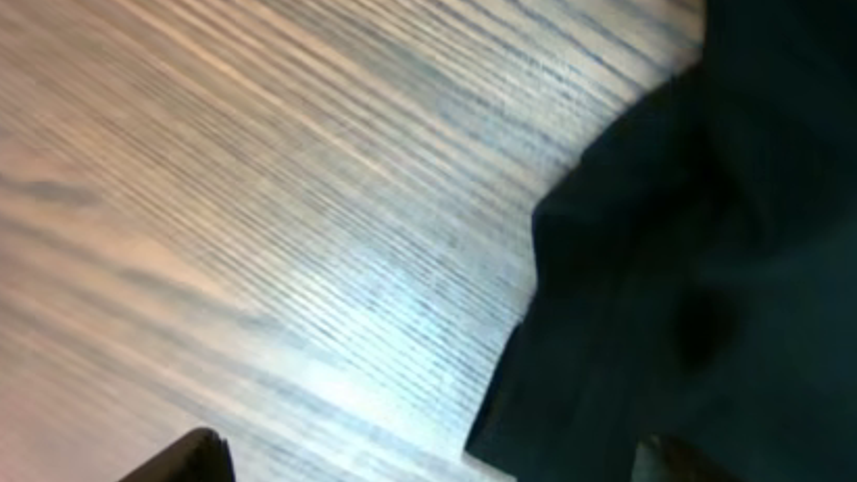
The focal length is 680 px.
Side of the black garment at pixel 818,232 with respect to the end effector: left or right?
right
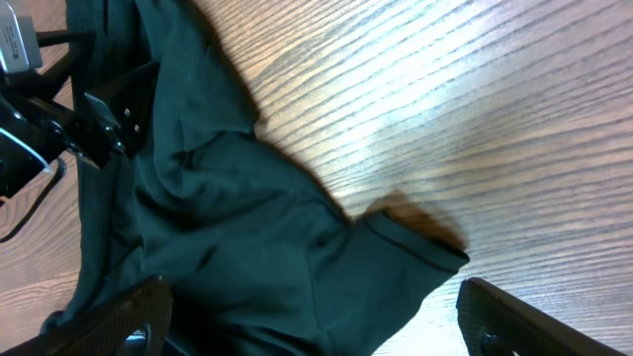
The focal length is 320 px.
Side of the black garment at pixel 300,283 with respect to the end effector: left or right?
left
